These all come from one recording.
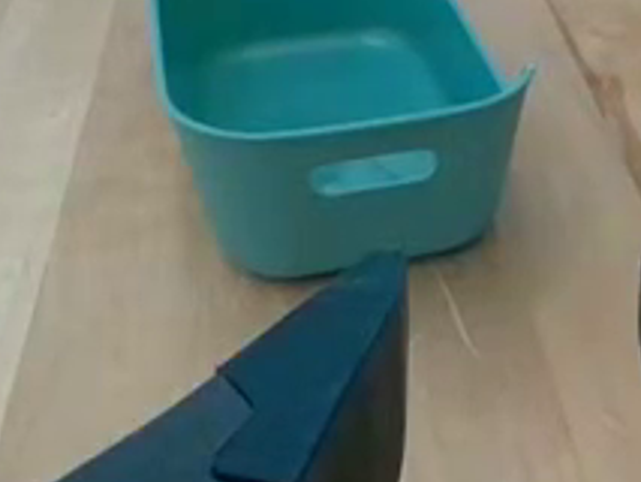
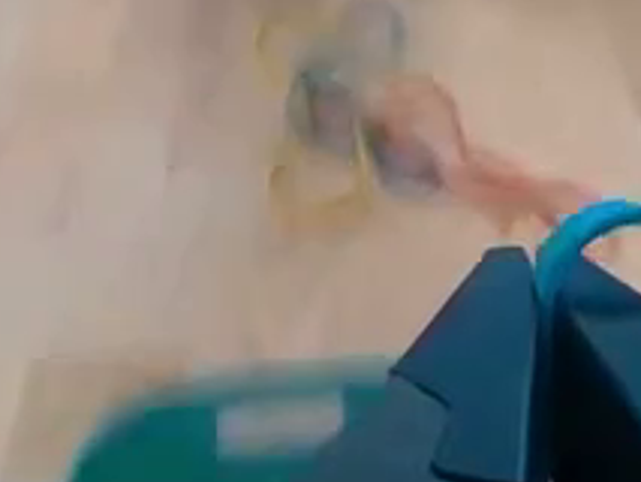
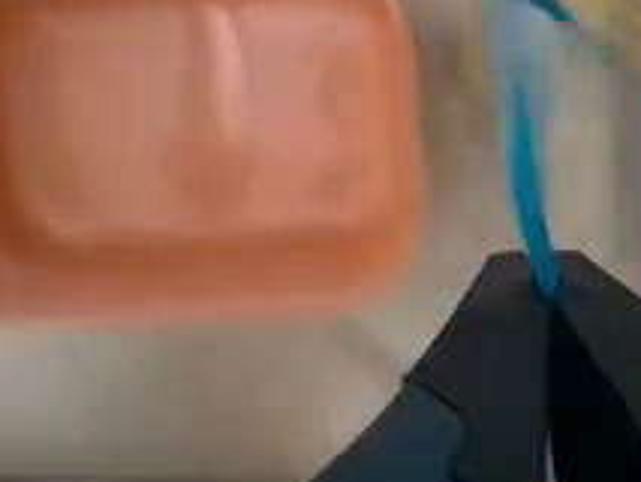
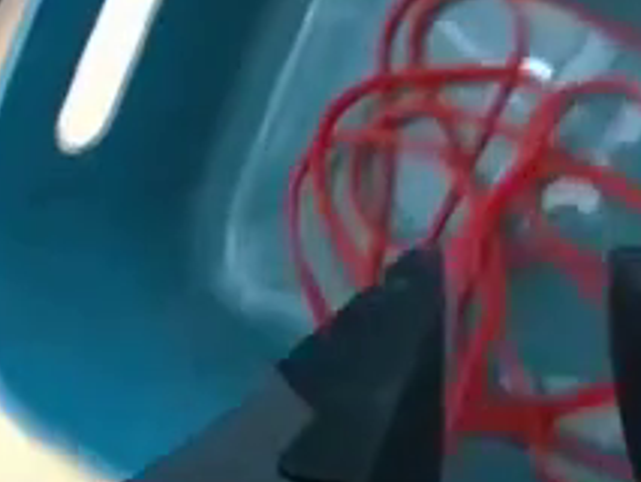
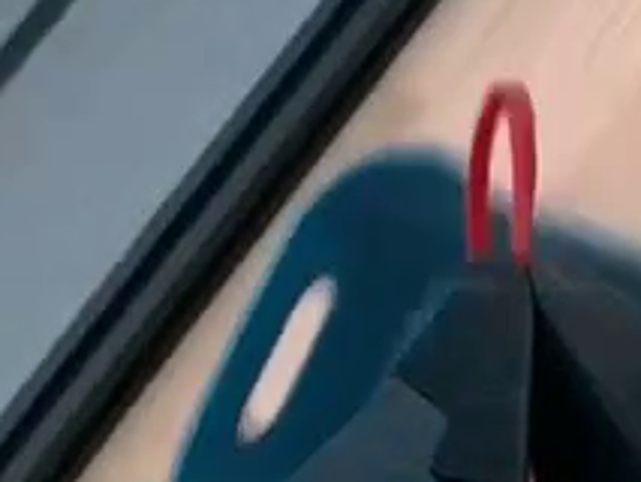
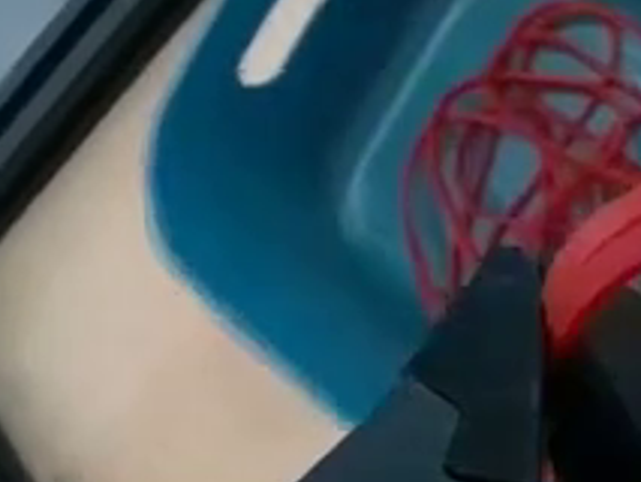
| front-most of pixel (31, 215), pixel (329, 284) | pixel (329, 284) |
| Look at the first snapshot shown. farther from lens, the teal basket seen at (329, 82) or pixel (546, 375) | the teal basket seen at (329, 82) |
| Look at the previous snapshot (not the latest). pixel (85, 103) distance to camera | 151 cm |
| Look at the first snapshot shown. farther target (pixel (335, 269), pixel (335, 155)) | pixel (335, 269) |
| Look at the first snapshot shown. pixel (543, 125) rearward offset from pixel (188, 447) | 28 cm |
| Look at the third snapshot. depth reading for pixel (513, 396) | 7 cm |
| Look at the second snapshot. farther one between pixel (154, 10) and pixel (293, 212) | pixel (154, 10) |
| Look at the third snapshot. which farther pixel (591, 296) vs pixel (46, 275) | pixel (46, 275) |
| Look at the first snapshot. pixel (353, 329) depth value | 8 cm |
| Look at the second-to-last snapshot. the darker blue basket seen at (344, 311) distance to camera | 23 cm |
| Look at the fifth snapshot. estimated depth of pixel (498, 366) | 8 cm |
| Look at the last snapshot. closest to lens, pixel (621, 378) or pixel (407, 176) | pixel (621, 378) |
